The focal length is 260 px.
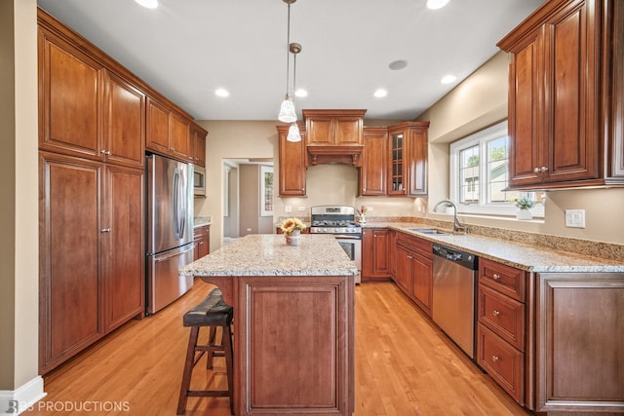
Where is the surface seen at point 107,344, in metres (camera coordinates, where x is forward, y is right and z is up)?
(2.27, -1.79, -1.20)

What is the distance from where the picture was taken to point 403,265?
136 inches

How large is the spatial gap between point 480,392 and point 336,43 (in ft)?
9.50

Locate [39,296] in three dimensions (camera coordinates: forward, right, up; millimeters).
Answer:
(1703, -1792, -584)

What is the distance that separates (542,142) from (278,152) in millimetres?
3491

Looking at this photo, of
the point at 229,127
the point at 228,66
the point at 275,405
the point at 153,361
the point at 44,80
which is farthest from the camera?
the point at 229,127

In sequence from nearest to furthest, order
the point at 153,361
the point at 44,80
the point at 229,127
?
the point at 44,80
the point at 153,361
the point at 229,127

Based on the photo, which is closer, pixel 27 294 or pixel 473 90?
pixel 27 294

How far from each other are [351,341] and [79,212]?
2.19m

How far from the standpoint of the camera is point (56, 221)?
1.81m

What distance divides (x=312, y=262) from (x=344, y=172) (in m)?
3.29

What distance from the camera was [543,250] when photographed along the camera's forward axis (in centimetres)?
186

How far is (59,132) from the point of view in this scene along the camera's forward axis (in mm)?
1815

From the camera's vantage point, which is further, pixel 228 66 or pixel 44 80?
pixel 228 66

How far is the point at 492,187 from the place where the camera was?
3.05 metres

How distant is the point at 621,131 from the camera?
4.36 feet

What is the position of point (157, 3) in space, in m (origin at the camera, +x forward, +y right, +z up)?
(1.86, -1.11, 1.47)

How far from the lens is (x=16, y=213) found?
58.7 inches

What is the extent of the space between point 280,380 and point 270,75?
2.87m

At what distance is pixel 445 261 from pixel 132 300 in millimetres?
3018

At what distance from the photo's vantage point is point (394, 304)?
3150mm

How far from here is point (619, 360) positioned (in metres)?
1.41

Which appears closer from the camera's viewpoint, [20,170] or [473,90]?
[20,170]
